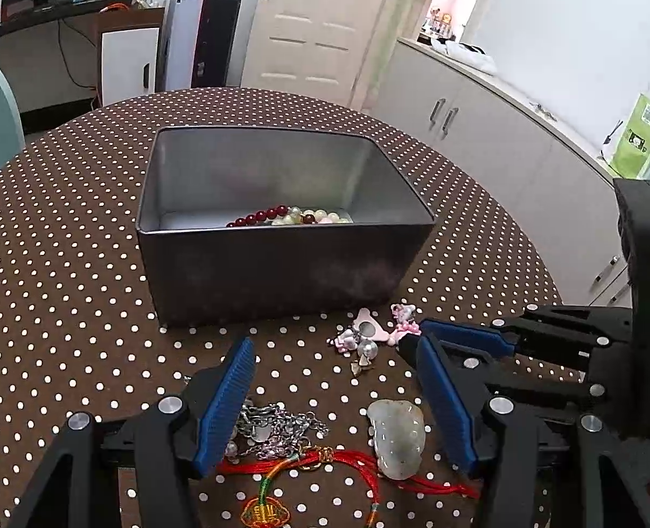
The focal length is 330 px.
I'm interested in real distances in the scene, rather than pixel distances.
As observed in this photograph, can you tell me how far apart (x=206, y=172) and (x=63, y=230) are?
0.12 m

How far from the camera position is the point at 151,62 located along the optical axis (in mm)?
1113

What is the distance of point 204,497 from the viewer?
0.11 meters

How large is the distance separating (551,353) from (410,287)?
0.350 ft

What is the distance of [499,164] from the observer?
0.87m

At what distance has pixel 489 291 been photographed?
0.793ft

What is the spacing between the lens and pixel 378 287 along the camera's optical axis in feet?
0.62

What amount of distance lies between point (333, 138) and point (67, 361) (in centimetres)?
21.0

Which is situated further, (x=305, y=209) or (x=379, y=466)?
(x=305, y=209)

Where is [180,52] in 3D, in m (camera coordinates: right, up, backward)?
(-0.711, 1.015, -1.252)

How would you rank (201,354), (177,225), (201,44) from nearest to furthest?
(201,354) → (177,225) → (201,44)

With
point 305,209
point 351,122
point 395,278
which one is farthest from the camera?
point 351,122

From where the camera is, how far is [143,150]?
262mm

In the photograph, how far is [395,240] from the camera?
16.0cm

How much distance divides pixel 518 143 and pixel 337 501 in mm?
979

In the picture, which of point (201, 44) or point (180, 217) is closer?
point (180, 217)

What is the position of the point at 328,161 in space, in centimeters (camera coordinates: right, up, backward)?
(0.2, 7.1, -22.3)

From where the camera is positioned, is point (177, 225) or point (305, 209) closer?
point (177, 225)

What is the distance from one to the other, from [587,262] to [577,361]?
0.78 meters

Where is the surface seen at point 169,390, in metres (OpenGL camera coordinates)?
(-0.074, -0.060, -0.137)

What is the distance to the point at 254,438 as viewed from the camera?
5.14 inches

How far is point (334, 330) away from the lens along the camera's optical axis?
7.31 inches

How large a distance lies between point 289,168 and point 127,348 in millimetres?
153
